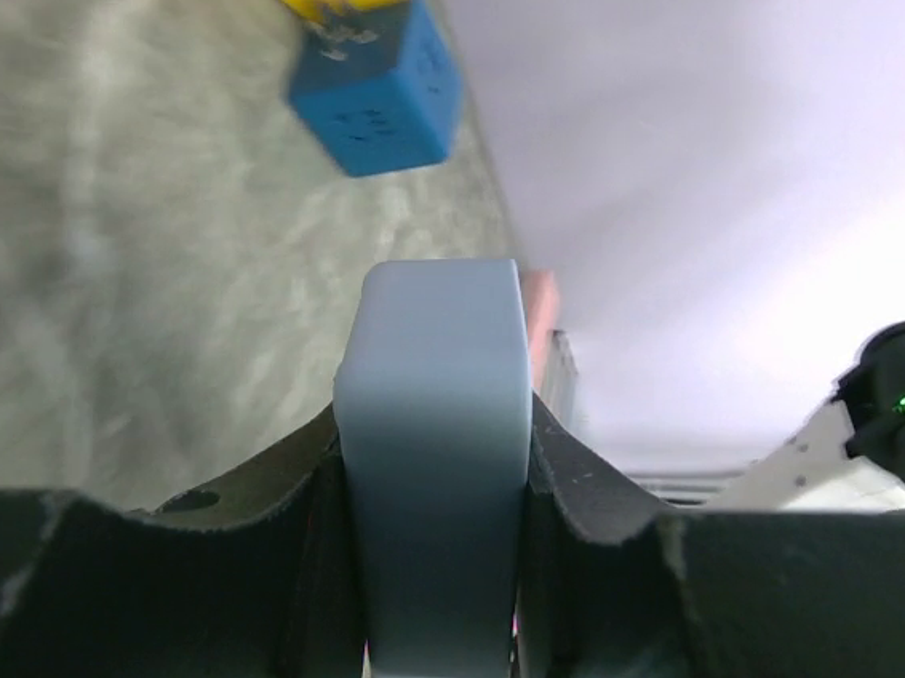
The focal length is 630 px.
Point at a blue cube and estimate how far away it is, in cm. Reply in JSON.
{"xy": [382, 106], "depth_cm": 27.7}
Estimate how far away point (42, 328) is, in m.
0.171
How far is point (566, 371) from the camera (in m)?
0.761
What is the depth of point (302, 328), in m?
0.283
